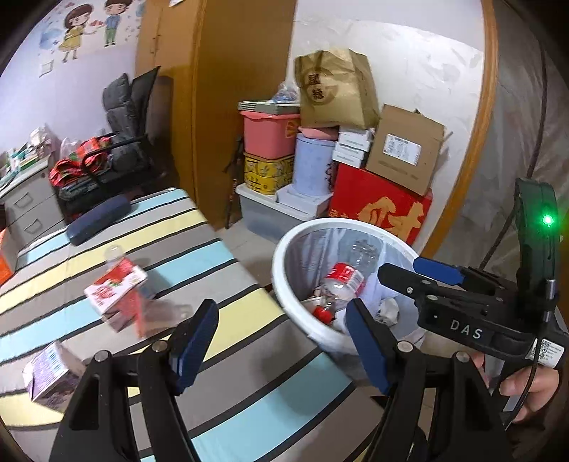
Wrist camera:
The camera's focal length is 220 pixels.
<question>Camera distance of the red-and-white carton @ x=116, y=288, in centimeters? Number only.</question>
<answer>18.1</answer>
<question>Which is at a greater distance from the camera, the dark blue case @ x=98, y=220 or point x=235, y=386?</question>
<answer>dark blue case @ x=98, y=220</answer>
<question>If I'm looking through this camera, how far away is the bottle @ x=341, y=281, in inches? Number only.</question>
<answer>12.1</answer>
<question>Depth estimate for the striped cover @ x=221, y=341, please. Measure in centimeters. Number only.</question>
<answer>19.3</answer>
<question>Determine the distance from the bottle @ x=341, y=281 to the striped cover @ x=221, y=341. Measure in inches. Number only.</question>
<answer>7.5</answer>
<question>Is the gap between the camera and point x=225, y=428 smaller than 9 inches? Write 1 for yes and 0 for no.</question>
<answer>1</answer>
